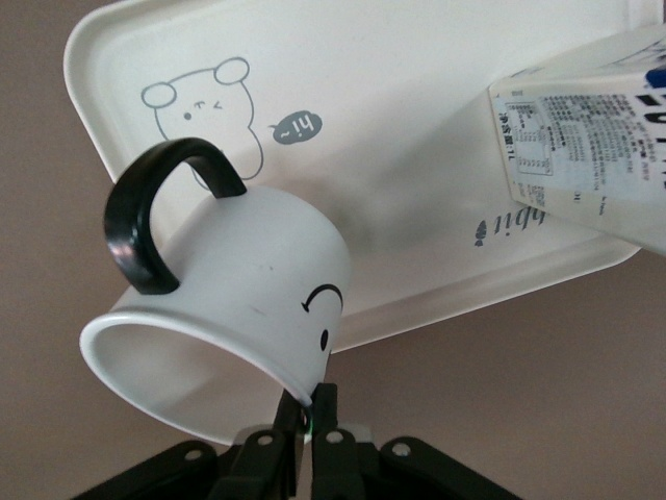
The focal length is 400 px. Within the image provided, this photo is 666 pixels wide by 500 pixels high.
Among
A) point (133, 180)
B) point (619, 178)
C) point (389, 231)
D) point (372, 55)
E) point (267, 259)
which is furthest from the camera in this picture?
point (389, 231)

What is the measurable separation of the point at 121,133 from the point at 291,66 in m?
0.100

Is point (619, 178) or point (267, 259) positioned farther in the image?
point (619, 178)

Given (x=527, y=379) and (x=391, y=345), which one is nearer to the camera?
(x=391, y=345)

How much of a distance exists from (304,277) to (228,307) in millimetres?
35

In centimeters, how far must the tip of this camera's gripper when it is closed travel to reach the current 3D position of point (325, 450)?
5.4

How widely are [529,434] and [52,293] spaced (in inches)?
14.19

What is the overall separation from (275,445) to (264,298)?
0.045 meters

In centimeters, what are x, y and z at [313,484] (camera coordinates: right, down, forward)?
(-0.5, 5.2, 9.0)

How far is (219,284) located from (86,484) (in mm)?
280

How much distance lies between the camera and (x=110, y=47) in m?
0.203

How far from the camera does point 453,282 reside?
0.882 feet

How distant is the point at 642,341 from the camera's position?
0.300 m

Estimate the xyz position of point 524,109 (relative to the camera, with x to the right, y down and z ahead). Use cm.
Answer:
(9.6, -7.4, 20.4)

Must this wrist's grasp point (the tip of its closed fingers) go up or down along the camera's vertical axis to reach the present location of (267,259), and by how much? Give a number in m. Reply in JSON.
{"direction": "up", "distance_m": 0.060}

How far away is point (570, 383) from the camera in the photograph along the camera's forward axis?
0.307 meters

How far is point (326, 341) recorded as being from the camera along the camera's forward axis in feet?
0.517

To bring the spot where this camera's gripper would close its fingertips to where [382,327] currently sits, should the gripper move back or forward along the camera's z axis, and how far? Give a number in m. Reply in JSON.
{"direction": "forward", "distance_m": 0.106}

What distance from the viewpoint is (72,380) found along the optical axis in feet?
0.884

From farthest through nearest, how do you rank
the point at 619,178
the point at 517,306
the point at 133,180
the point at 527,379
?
the point at 527,379 → the point at 517,306 → the point at 619,178 → the point at 133,180

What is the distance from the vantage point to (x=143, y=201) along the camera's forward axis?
4.66 inches

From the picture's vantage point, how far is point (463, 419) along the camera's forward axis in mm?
310

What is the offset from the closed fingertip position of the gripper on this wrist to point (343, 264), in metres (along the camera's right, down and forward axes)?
(0.014, -0.058, 0.019)

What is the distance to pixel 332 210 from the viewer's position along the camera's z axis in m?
0.245

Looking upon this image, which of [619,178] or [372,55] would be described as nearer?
[619,178]

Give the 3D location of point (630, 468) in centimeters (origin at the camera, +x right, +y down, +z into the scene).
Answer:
(25.3, 18.4, 34.5)

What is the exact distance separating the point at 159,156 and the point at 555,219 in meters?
0.237
